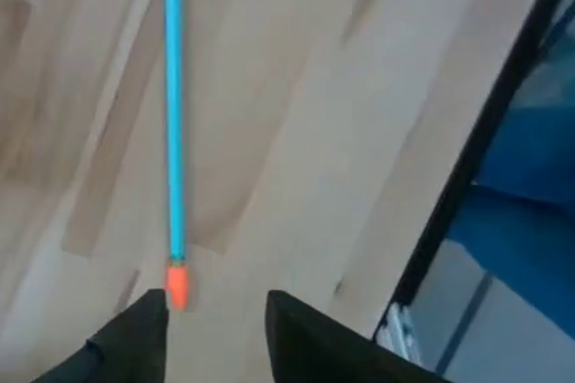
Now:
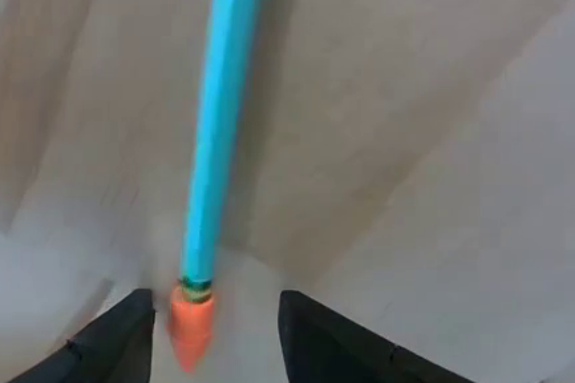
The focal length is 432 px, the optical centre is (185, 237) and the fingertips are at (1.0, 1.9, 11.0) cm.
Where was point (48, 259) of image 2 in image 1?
[108, 266]
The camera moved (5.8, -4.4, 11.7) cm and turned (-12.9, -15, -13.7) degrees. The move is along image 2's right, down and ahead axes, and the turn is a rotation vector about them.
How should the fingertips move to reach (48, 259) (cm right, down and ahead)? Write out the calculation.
Same point in image 1: (108, 266)
Lens distortion: small
With the camera's turn undone = (108, 266) rotated by (12.9, 15, 13.7) degrees = (228, 163)
Disparity in x = 228 − 48 = 180 px
Pixels from centre = 228 − 185 = 43 px
Depth = (focal length × move right − pixels from centre × move ahead) ÷ disparity = (432 × 5.8 − 43 × 11.7) ÷ 180 = (2505.6 − 503.1) ÷ 180 = 2002.5 ÷ 180 = 11.1 cm
Right of the camera = (x − centre x) × depth ÷ focal length = (48 − 185) × 11.1 ÷ 432 = -3.5 cm
Down from the camera = (y − centre y) × depth ÷ focal length = (259 − 237) × 11.1 ÷ 432 = 0.6 cm
From the fingertips = (right, down, depth) − fingertips = (-3.5, 0.6, 11.1) − (1.0, 1.9, 11.0) = (-4.5, -1.3, 0.1) cm
Is that point where the fingertips would close? maybe
